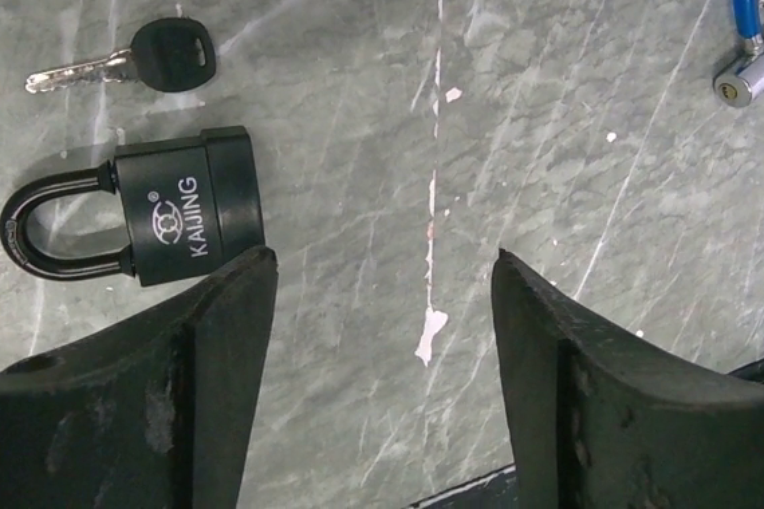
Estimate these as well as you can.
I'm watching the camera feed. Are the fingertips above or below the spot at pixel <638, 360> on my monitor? The fingertips appear above the spot at pixel <638, 360> in the photo.
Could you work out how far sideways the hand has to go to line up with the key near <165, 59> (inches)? It's 3.3 in left.
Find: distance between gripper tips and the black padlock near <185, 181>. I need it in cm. Roughly 9.6 cm.
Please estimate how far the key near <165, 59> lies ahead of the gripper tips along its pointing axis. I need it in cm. 8.8 cm along the approach axis.
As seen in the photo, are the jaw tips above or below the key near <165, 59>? In the photo, the jaw tips are below the key near <165, 59>.
